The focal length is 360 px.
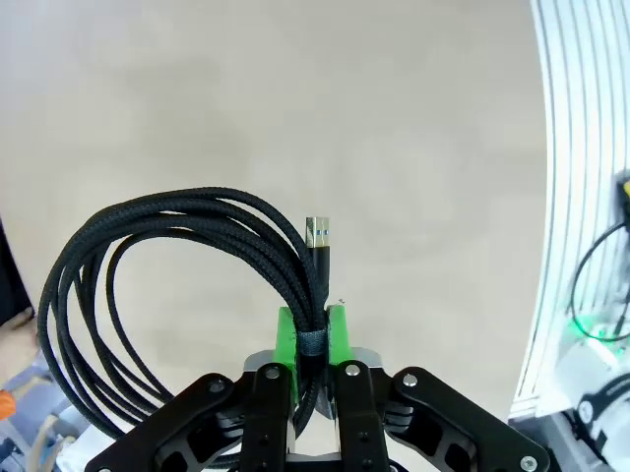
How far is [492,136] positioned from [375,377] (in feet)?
0.78

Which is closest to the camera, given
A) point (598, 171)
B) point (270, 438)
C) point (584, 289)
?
point (270, 438)

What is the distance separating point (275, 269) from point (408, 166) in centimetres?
18.3

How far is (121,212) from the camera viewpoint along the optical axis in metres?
0.12

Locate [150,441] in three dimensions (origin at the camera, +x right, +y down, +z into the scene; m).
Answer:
(-0.044, 0.053, 0.078)

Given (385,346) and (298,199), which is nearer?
(298,199)

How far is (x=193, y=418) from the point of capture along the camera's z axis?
8.9 centimetres

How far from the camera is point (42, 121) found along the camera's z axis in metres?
0.28

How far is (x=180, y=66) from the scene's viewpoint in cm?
25.6

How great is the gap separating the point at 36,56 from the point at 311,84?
0.955ft

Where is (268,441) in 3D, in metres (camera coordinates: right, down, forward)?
(-0.012, 0.050, 0.080)

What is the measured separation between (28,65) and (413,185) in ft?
1.34

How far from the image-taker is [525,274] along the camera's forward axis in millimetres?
303

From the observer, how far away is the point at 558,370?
1.639 feet

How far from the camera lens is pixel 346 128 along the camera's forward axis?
10.57 inches

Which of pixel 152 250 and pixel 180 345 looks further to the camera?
pixel 180 345

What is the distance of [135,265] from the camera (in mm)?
324

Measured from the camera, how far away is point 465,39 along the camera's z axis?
0.771 feet

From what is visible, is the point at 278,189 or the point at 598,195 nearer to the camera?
the point at 278,189

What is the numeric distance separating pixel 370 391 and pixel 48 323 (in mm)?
454

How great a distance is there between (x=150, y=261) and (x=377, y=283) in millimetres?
216

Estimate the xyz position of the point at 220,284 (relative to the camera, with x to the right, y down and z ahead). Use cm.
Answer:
(-8.7, 4.0, 32.5)

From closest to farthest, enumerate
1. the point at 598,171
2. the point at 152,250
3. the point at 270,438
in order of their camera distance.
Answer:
1. the point at 270,438
2. the point at 152,250
3. the point at 598,171
